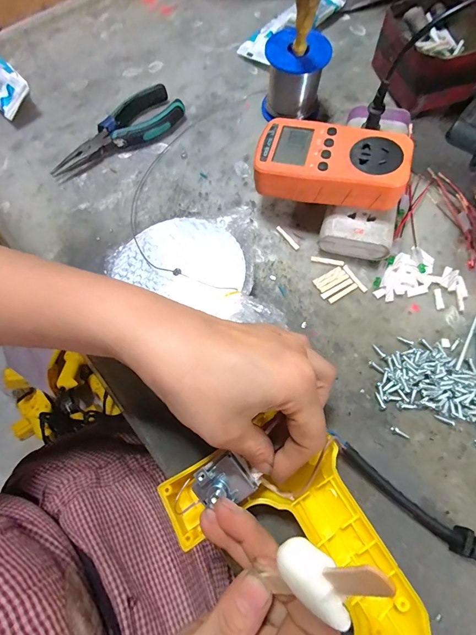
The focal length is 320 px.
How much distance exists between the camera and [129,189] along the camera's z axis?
1.102 feet

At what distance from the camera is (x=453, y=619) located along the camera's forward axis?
0.20 meters

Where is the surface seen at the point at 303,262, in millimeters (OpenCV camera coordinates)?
(62, -52, 303)

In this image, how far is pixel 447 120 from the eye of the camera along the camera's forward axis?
356mm

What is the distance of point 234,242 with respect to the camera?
281mm

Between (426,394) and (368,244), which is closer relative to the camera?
(426,394)

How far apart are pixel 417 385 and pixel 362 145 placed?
0.671 ft

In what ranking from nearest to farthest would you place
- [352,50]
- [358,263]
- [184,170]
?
[358,263], [184,170], [352,50]

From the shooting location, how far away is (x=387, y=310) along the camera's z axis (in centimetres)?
28.4

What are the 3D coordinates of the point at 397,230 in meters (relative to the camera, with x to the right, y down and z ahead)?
(0.153, -0.083, 0.307)

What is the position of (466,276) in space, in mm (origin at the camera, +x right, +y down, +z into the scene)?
(209, -38, 292)

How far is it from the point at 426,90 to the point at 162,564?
541 millimetres

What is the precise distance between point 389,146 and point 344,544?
30.0cm

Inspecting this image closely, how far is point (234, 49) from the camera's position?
0.42 metres

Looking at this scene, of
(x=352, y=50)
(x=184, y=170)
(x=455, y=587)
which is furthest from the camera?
(x=352, y=50)

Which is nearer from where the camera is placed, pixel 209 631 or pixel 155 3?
pixel 209 631

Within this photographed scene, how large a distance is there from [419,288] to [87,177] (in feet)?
1.15

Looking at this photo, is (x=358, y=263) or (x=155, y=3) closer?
(x=358, y=263)

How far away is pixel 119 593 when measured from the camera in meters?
0.26

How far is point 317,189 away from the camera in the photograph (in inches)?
10.80

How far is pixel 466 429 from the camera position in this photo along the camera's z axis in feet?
0.81

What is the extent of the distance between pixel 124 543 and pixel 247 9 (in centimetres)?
65.9

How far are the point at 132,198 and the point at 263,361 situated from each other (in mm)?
257
